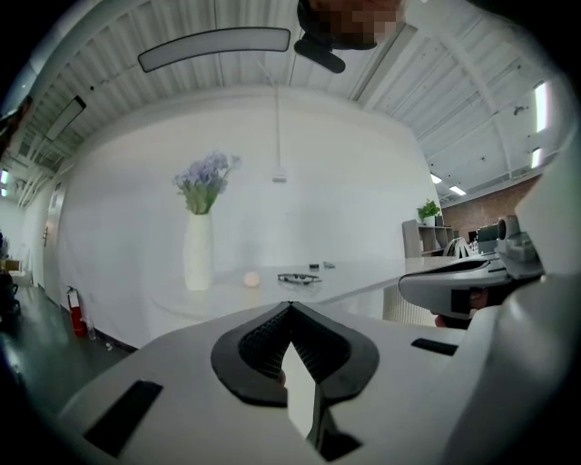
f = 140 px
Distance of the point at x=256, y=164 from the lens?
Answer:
85.4cm
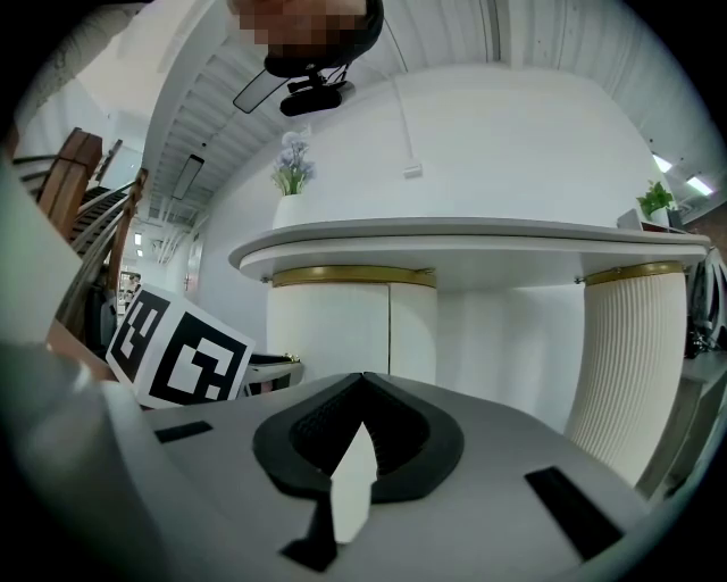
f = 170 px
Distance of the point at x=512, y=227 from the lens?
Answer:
13.7cm
